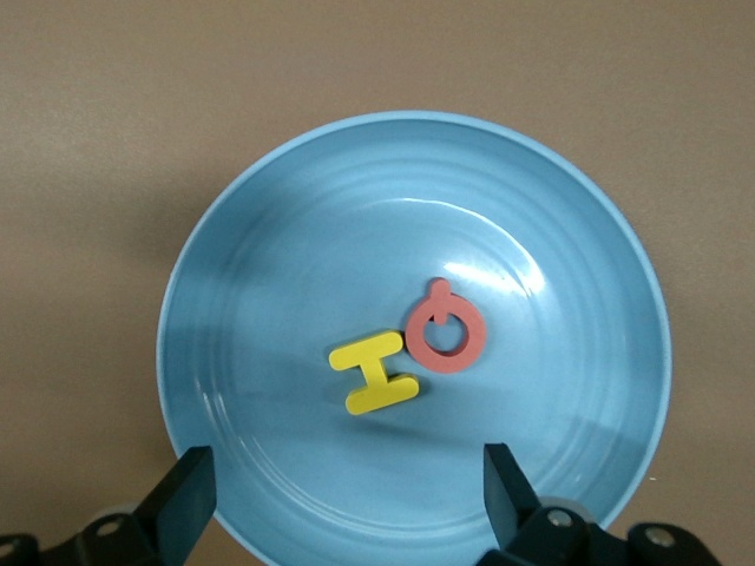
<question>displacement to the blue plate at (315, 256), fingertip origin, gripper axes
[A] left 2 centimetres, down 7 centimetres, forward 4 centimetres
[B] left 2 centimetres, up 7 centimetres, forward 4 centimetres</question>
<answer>B</answer>
